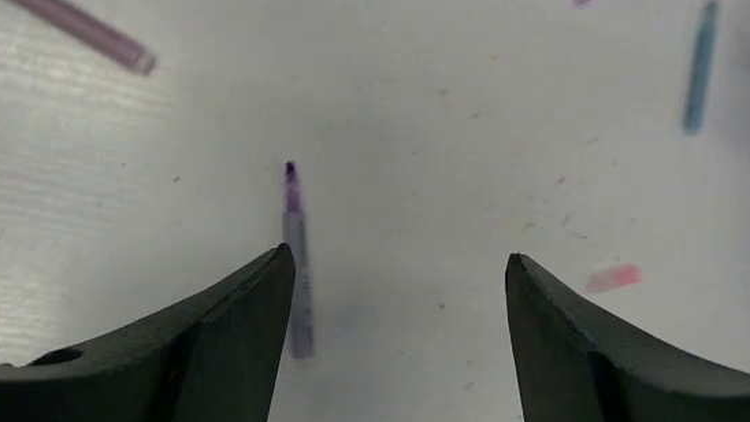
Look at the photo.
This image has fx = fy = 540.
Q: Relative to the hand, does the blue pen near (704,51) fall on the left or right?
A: I'm going with right.
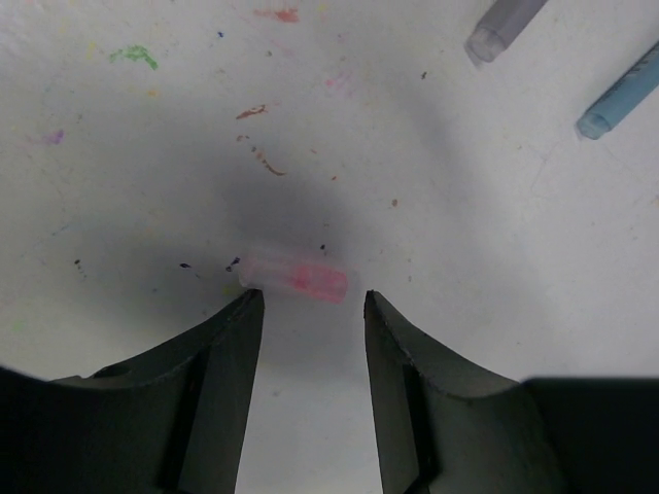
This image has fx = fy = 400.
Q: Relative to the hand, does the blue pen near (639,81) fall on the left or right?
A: I'm going with right.
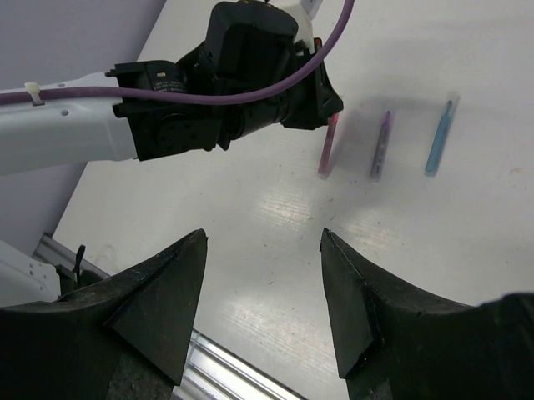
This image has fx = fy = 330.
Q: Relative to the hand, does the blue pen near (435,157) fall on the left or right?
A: I'm going with right.
